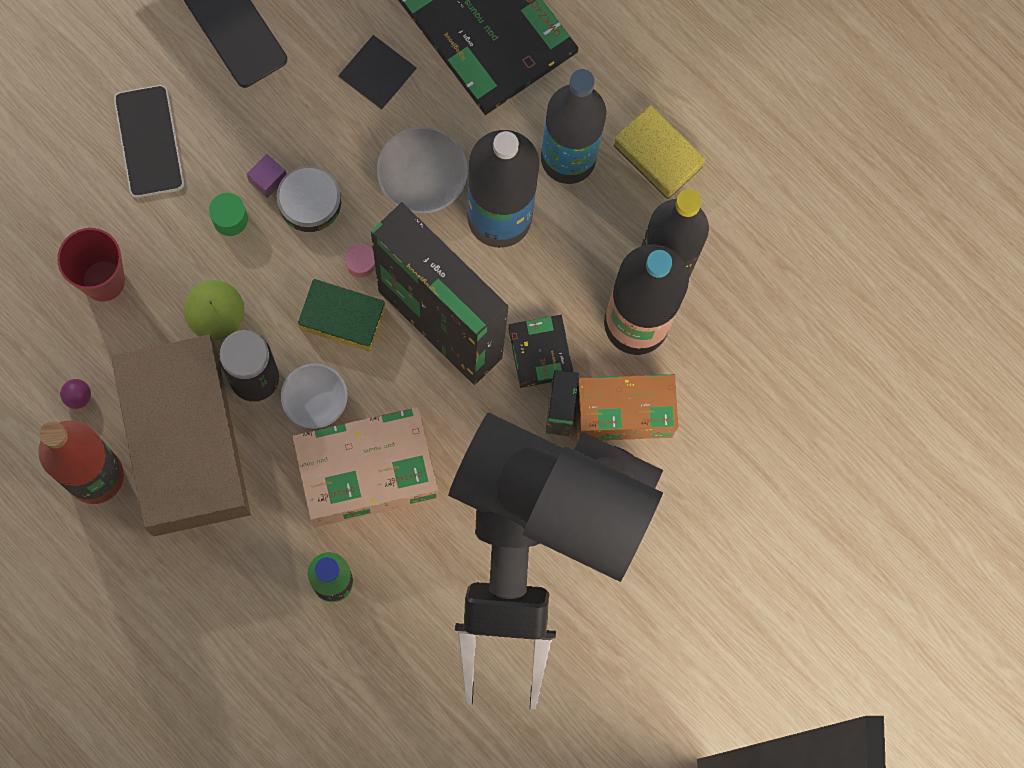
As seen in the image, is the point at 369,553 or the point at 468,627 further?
the point at 369,553

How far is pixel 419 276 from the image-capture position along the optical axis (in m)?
2.503

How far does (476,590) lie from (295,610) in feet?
1.434

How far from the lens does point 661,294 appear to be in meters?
2.540

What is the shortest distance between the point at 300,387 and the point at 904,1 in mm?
997

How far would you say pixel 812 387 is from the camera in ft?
9.155

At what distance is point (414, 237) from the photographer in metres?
2.513

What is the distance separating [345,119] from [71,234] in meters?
0.413

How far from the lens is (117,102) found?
9.300ft

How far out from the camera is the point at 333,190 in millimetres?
2790

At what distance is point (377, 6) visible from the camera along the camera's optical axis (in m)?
2.883

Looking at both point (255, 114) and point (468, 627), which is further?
point (255, 114)

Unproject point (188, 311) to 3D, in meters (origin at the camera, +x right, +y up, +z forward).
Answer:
(-0.422, 0.095, 2.724)

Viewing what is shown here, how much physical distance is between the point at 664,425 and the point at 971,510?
0.432 m

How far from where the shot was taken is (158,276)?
2.795 m

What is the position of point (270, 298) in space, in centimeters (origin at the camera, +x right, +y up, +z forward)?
(-32.3, 11.4, 279.3)

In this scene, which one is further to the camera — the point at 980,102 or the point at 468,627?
the point at 980,102
